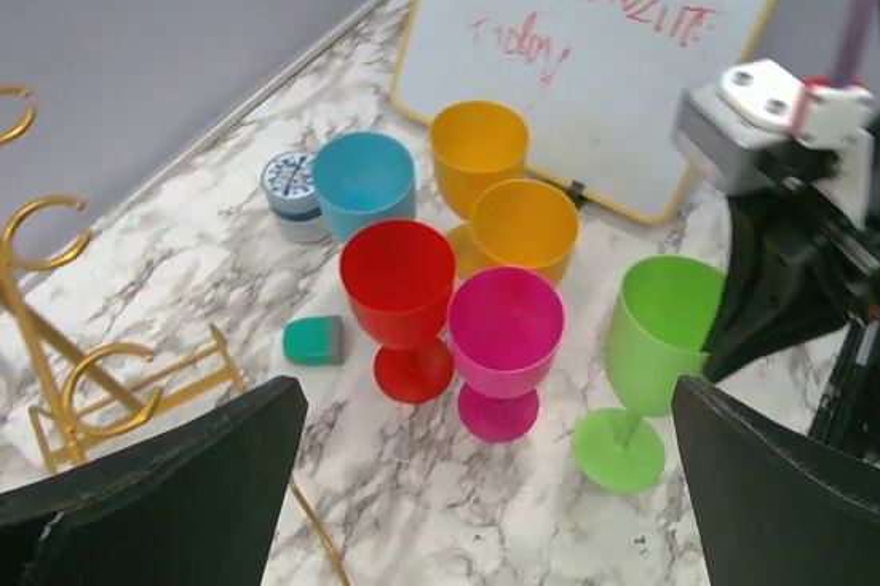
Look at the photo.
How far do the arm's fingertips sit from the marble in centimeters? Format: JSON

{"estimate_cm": 40.9}

